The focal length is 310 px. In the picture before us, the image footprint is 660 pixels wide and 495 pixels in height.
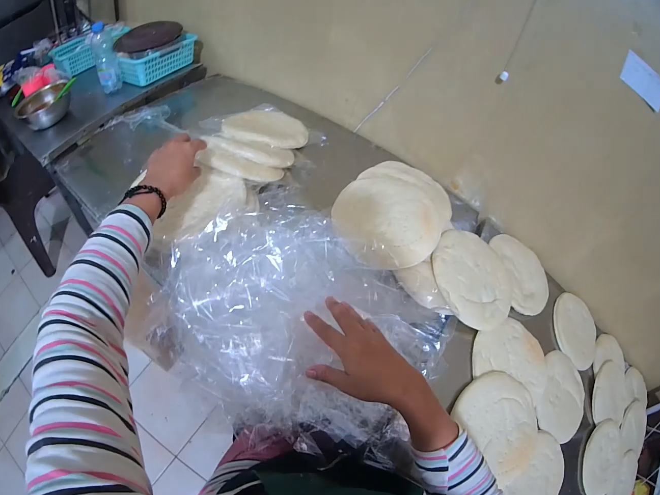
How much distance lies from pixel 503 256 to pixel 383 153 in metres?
0.38

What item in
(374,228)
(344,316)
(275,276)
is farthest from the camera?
(374,228)

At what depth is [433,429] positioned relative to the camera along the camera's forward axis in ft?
0.91

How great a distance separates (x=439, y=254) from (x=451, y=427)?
32.8 centimetres

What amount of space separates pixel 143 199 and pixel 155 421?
0.90m

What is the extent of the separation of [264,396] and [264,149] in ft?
1.43

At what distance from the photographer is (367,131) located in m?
0.76

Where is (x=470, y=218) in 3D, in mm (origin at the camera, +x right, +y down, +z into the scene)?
(339, -74, 696)

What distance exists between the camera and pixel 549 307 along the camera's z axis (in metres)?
0.62

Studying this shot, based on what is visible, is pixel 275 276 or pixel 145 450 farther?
pixel 145 450

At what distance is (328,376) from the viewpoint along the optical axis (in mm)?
323

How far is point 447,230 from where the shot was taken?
593mm

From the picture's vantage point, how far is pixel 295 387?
360 millimetres

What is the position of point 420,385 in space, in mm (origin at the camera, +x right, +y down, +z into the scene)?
(101, 145, 303)

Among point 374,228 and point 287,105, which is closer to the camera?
point 374,228

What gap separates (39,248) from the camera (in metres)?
0.81

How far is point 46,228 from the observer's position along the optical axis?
1056mm

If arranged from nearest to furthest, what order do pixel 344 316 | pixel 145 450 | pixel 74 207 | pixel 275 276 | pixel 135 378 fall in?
pixel 344 316, pixel 275 276, pixel 74 207, pixel 145 450, pixel 135 378

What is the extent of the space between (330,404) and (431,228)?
348mm

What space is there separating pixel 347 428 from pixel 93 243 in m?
0.38

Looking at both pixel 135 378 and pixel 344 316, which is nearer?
pixel 344 316

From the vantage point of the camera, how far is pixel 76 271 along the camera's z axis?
22.1 centimetres

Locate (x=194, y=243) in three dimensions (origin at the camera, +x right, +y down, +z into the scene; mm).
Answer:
(-188, -8, 407)
